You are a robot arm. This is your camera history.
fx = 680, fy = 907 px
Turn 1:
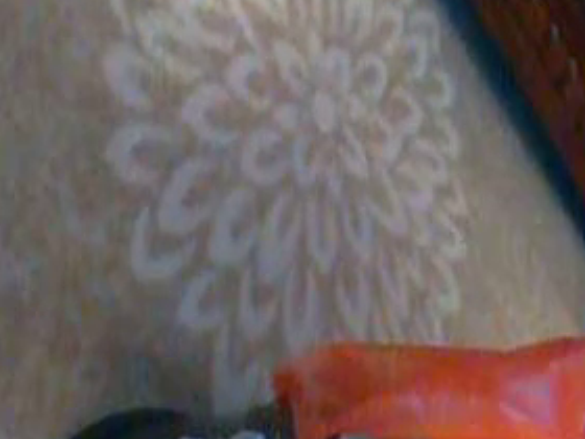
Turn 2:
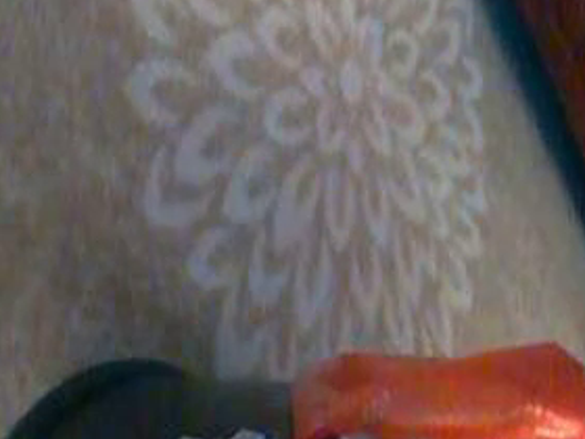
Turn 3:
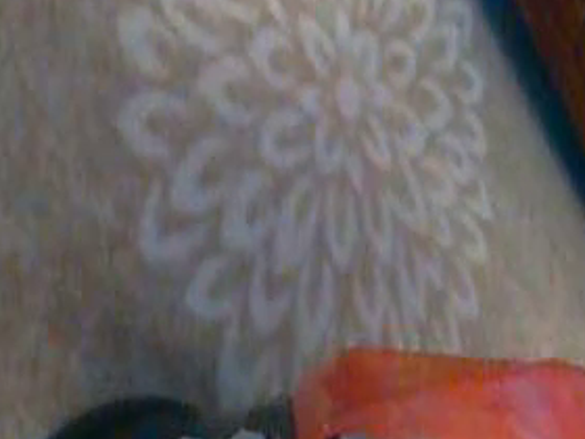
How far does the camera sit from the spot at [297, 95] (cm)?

52.6

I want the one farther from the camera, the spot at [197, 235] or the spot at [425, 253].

spot at [425, 253]

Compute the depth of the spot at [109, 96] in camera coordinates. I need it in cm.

41.1

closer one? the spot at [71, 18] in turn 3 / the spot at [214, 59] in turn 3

spot at [71, 18] in turn 3

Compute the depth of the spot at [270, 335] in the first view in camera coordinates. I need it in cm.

52.5

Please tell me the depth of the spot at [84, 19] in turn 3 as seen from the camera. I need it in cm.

40.3

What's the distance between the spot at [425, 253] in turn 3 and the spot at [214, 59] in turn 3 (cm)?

25.9

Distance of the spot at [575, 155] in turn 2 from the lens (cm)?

88.7

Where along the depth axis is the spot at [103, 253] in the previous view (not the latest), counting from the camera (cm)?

40.0

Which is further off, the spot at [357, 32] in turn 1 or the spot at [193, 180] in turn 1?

spot at [357, 32] in turn 1

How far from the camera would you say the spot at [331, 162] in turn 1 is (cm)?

59.9

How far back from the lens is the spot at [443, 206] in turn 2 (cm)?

66.4

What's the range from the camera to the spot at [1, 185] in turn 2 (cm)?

35.8

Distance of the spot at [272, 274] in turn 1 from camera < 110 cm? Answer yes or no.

Yes.

